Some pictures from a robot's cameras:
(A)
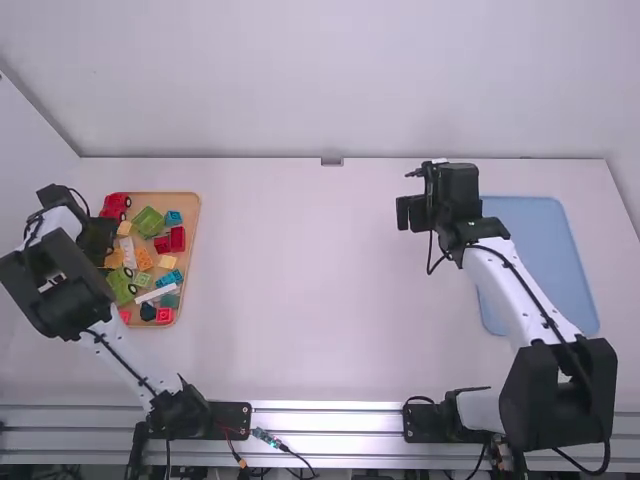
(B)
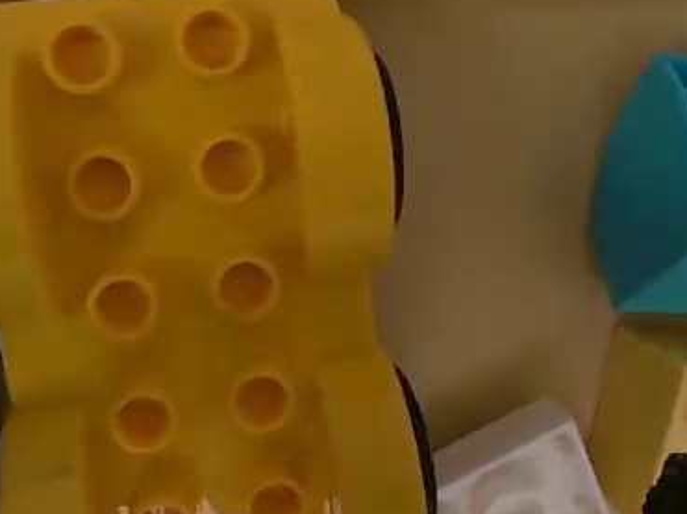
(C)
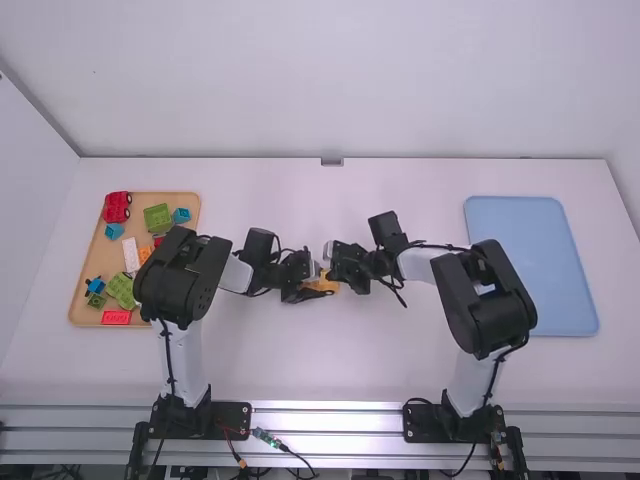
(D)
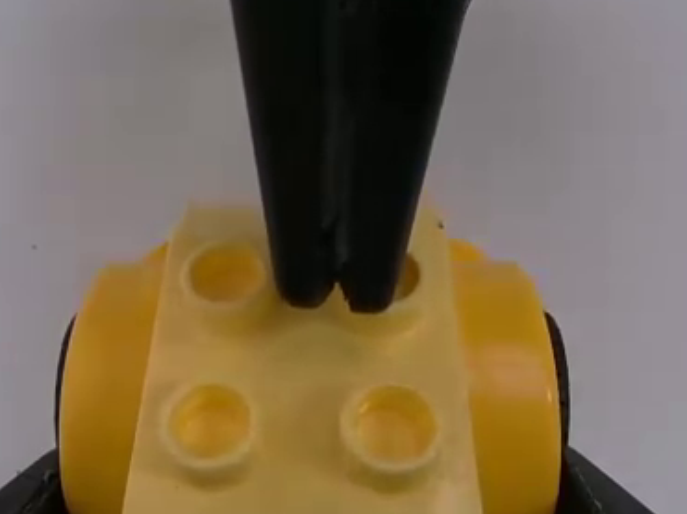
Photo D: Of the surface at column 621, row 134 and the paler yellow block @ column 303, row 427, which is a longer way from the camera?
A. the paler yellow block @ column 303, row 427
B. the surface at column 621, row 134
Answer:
B
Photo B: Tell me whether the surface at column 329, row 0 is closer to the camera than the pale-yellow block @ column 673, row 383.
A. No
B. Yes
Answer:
B
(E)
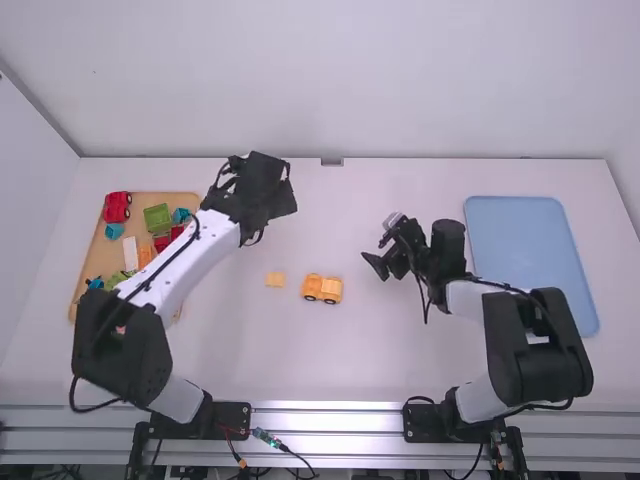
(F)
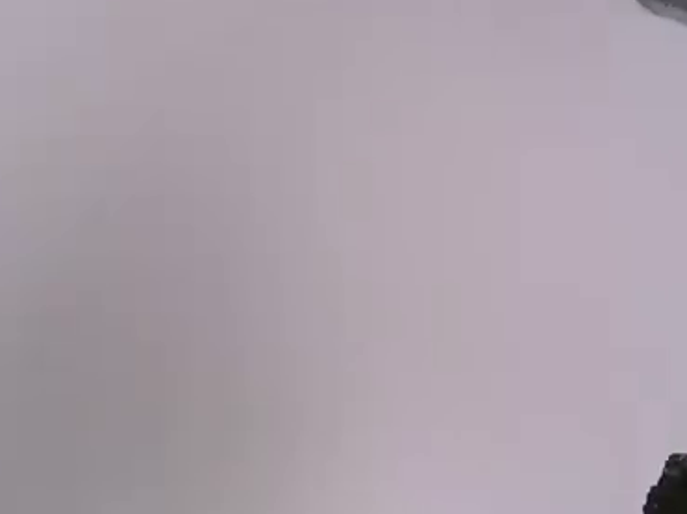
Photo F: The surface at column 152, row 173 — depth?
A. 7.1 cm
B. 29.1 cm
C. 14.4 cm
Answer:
B
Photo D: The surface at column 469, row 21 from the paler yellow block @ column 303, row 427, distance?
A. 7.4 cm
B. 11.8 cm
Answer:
B
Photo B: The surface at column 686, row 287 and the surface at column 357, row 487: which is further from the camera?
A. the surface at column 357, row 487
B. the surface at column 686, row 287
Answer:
B
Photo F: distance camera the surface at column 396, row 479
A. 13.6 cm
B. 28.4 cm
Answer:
B
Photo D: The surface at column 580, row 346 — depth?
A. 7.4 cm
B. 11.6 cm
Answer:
B
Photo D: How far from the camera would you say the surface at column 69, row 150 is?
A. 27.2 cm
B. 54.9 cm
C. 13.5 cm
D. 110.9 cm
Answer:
C
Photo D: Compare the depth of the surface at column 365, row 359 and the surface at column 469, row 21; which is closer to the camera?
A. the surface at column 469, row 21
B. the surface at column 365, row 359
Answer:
B
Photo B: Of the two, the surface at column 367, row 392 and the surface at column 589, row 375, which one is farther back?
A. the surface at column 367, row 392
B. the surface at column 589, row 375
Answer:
B
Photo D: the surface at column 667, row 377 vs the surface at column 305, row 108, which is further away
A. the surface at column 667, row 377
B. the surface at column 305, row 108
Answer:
A
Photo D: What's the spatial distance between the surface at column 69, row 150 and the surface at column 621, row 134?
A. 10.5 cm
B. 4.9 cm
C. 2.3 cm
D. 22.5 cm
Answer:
A
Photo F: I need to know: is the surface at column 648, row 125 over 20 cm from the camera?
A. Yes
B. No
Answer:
A
